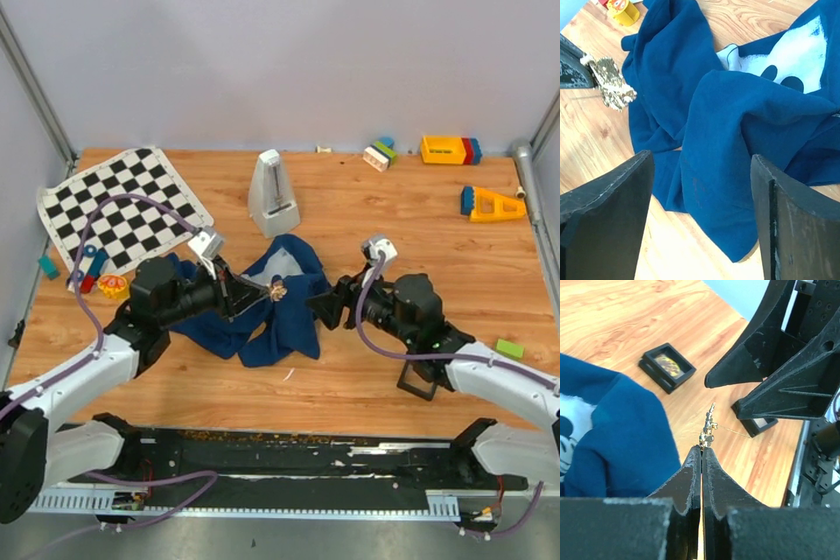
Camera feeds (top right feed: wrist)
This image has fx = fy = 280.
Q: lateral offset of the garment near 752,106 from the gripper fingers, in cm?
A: Right by 3.1 centimeters.
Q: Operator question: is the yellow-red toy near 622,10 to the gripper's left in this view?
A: Yes.
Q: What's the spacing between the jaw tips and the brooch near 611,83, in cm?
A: ~7.2 centimeters.
